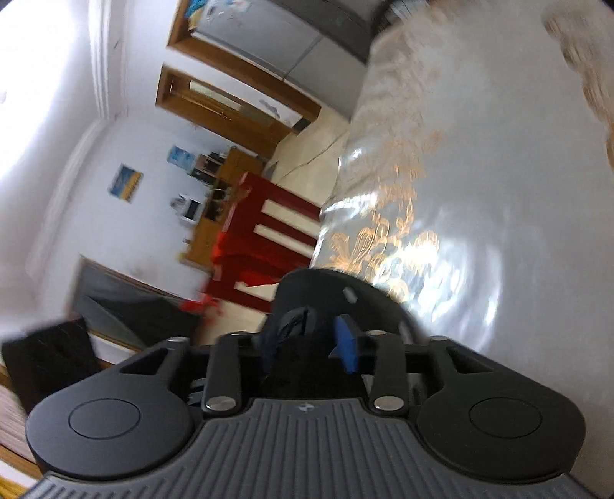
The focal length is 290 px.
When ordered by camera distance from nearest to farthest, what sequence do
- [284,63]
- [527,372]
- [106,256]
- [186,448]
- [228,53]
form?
[186,448] → [527,372] → [284,63] → [228,53] → [106,256]

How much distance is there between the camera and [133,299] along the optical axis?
3201mm

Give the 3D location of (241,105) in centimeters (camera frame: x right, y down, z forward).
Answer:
(-83.6, -187.2, 329.0)

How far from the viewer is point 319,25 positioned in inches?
55.67

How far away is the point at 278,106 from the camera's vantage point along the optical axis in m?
3.006

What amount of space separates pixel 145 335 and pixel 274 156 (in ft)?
9.862

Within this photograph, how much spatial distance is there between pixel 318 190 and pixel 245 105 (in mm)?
1909

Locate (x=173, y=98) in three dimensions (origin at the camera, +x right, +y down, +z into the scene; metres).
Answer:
(-1.828, -2.087, 3.231)

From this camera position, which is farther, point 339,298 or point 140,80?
point 140,80

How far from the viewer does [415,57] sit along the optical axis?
36.7 cm

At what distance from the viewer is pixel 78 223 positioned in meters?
2.904

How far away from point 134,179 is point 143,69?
1.483 meters

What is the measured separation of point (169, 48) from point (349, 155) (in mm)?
3070

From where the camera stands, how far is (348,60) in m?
1.589

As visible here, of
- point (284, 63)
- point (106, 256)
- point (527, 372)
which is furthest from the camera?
point (106, 256)

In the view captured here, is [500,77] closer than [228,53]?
Yes

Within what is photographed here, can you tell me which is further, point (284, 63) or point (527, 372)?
point (284, 63)

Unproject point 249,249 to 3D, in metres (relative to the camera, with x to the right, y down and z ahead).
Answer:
(-0.159, -0.005, 0.784)

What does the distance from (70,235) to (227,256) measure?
140.74 inches

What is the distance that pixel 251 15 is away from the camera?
4.432 ft

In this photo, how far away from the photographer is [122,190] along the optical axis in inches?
127.16

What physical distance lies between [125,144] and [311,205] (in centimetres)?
368.3

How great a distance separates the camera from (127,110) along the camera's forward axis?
10.769 feet
